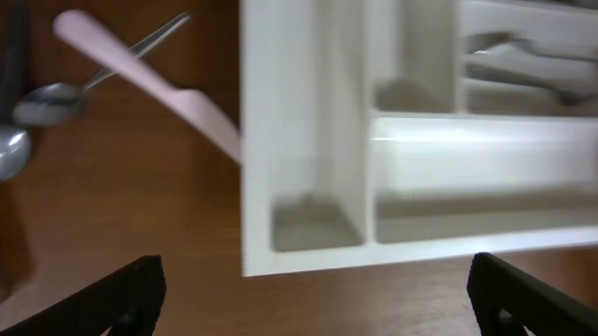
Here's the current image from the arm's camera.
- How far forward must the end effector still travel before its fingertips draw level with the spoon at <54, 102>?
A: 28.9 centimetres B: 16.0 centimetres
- B: 16.0 centimetres
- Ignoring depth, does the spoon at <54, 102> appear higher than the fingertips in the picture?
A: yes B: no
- A: yes
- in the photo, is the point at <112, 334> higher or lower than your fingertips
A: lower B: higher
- A: lower
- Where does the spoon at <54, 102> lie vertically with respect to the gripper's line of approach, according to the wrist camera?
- up 0.4 centimetres
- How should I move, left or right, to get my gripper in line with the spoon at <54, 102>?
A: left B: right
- A: left
